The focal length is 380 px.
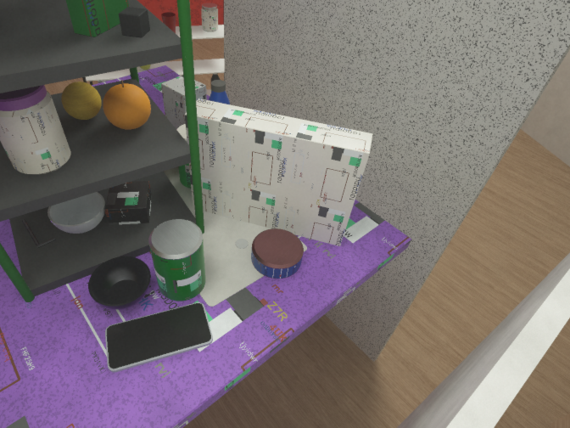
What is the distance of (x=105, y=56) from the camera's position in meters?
0.40

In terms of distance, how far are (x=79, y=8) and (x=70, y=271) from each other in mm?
369

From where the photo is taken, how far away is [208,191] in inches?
26.49

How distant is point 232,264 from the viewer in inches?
24.87

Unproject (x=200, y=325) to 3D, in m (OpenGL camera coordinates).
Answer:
(-0.121, -0.160, -0.540)

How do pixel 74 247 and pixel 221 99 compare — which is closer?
pixel 74 247

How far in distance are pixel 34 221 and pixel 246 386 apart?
0.92 metres

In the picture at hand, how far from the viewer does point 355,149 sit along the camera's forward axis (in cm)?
54.8

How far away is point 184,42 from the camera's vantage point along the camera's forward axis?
1.432 ft

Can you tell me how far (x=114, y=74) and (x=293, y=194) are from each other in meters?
1.77

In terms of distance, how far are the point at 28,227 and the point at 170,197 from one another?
0.791ft

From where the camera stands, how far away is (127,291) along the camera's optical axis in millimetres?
569

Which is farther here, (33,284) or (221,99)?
(221,99)

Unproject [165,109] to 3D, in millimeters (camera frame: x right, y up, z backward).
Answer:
(-267, 234, -837)

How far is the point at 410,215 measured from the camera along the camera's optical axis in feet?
3.26

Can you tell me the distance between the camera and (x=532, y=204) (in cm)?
214.5

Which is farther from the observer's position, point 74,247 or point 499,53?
point 499,53
